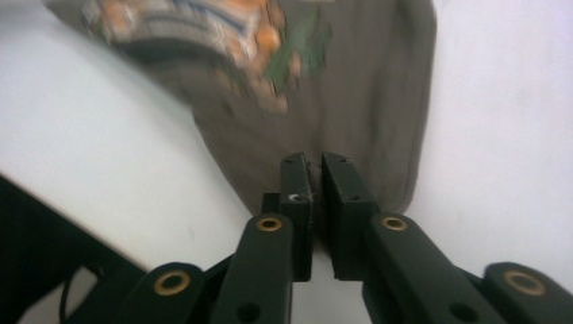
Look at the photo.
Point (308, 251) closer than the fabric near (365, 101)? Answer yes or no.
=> yes
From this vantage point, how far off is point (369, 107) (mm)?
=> 139 millimetres or so.
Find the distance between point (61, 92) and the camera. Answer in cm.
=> 20.0 centimetres from the camera.
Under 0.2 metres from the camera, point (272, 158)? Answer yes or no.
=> yes
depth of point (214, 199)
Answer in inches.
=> 5.5 inches or so.
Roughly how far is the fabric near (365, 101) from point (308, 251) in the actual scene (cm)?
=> About 8.6 centimetres.
